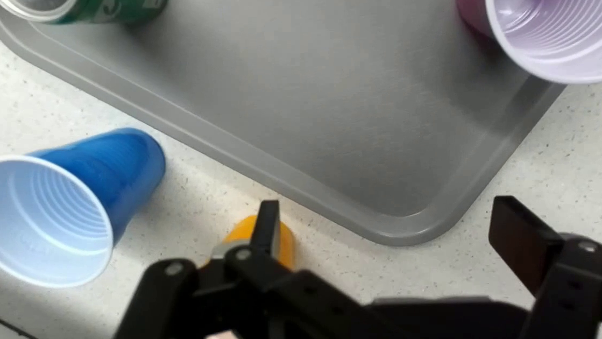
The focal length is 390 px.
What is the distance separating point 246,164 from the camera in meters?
0.322

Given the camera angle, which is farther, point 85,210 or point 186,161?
point 186,161

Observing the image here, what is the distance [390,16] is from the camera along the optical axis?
0.281m

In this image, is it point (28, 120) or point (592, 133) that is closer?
point (592, 133)

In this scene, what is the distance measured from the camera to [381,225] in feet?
1.096

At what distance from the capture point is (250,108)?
318mm

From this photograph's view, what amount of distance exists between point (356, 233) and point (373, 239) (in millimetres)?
15

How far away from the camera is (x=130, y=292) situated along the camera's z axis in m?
0.406

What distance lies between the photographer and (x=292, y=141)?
0.324m

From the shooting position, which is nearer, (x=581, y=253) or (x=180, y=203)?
(x=581, y=253)

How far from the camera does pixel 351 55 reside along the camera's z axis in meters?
0.293

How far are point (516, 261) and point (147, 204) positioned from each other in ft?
1.035

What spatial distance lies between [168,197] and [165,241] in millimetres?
48

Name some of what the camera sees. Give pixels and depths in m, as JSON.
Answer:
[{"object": "grey tray", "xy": [314, 88], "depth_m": 0.306}]

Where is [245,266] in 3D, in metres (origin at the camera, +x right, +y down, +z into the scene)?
(-0.015, 0.026, 0.106)

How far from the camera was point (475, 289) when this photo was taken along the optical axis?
35.7 centimetres

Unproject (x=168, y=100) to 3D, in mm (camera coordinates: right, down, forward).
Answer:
(-108, -57, 324)

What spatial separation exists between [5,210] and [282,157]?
19.5cm
